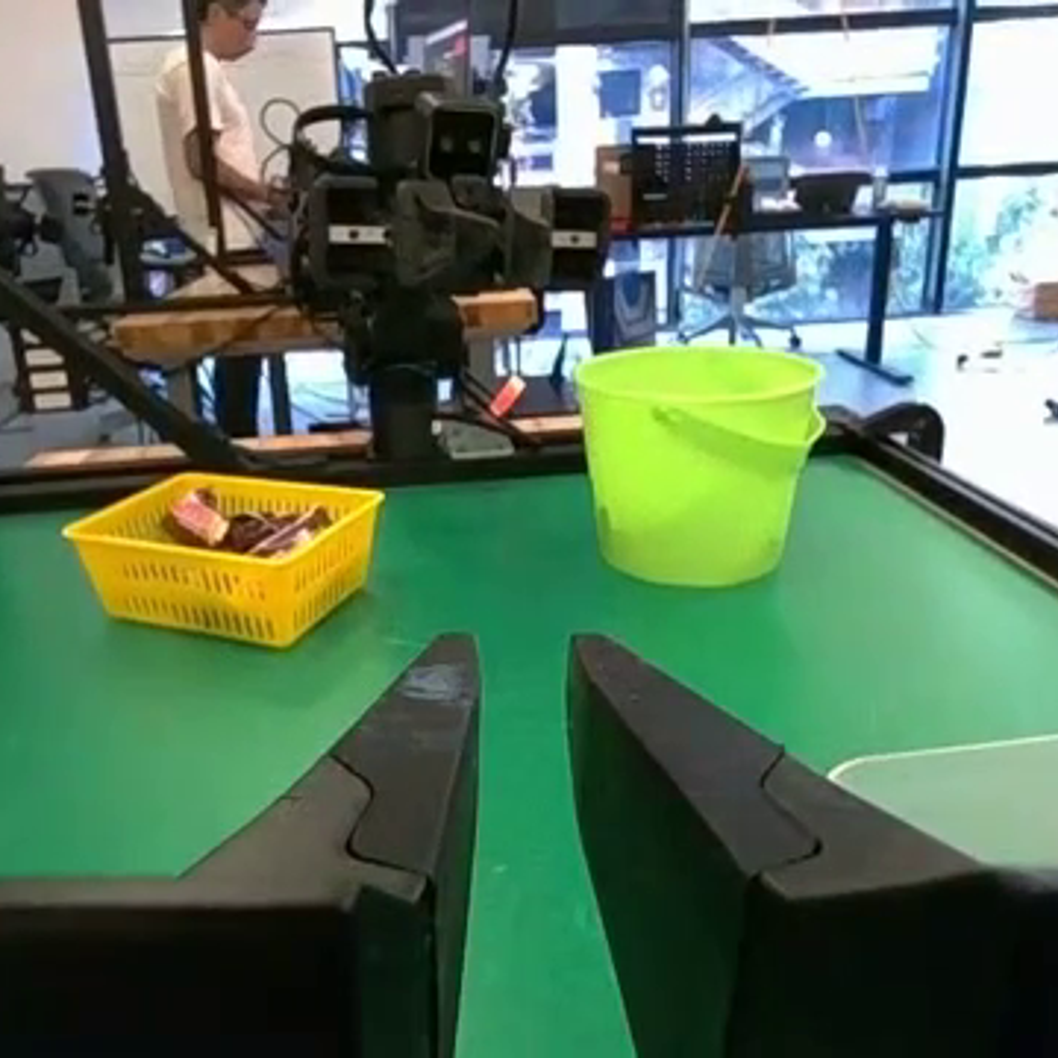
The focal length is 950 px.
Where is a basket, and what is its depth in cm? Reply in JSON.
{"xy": [257, 601], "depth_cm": 49.5}
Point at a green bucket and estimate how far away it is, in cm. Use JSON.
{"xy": [706, 424], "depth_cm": 51.3}
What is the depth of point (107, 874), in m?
0.333
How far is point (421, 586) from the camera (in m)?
0.547
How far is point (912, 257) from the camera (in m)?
3.364
